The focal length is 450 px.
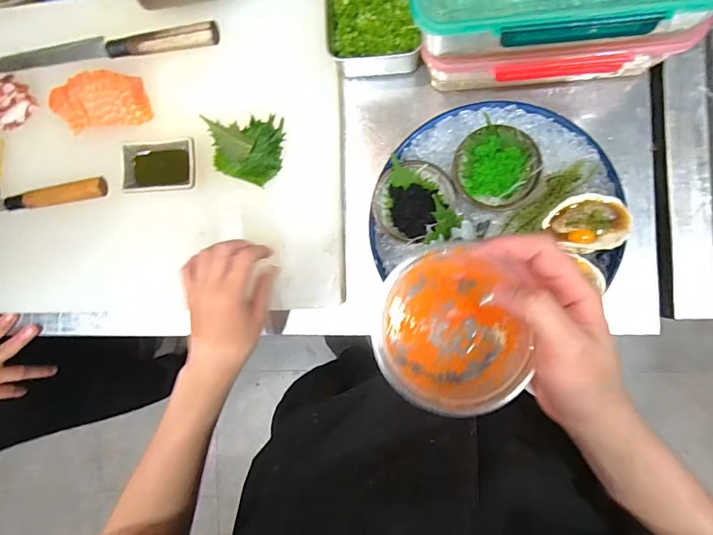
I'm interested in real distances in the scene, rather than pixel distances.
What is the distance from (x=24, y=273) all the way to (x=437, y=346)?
0.65 m

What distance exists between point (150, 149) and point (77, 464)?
1406 mm

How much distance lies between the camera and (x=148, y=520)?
0.36 metres

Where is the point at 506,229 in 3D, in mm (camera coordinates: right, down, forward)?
(142, -36, 427)

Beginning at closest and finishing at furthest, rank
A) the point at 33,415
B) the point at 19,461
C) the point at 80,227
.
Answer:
the point at 80,227
the point at 33,415
the point at 19,461

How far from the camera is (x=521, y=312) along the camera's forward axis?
275 millimetres

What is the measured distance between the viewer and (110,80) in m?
0.50

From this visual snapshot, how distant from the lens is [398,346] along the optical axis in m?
0.33

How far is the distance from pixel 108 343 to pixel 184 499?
2.178 ft

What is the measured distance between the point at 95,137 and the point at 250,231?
23.1cm

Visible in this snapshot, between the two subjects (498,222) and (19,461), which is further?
(19,461)

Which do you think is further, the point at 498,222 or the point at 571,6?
the point at 498,222

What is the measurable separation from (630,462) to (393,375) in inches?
6.00

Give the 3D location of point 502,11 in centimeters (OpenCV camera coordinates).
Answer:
(11.4, -20.0, 35.3)

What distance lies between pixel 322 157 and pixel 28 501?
5.728ft

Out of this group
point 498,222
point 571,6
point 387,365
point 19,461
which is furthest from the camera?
point 19,461

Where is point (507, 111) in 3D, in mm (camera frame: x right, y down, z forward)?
(151, -156, 451)

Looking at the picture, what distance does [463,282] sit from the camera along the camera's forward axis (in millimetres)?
334

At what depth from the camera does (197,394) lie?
1.353 feet

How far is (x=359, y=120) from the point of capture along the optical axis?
1.724 ft

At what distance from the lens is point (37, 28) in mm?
583

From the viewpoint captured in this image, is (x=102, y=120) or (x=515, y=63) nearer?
(x=515, y=63)

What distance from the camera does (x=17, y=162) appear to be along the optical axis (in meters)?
0.55
